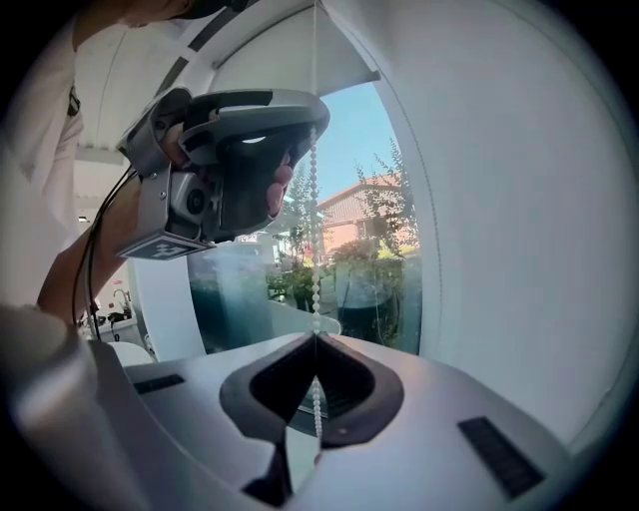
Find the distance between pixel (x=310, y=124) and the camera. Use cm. 8.9cm
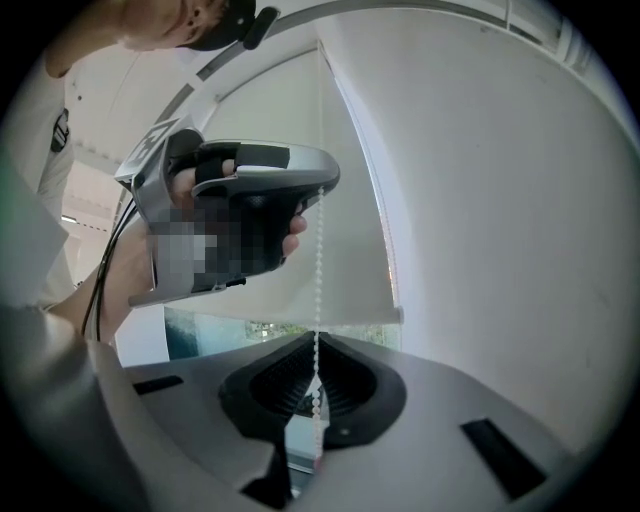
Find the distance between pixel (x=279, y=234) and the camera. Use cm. 13.9cm
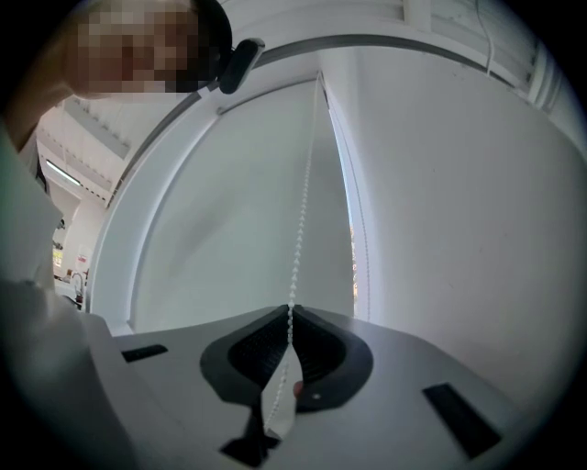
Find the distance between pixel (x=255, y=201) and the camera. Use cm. 28.9cm
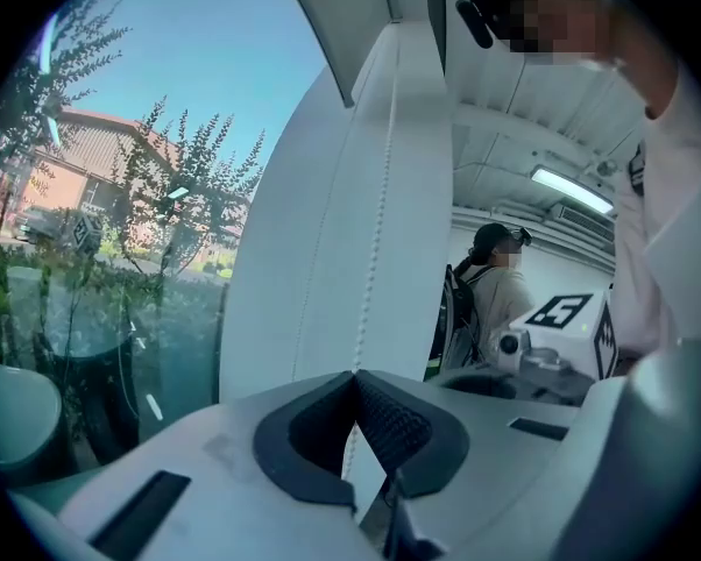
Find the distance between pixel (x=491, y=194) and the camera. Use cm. 181.5cm
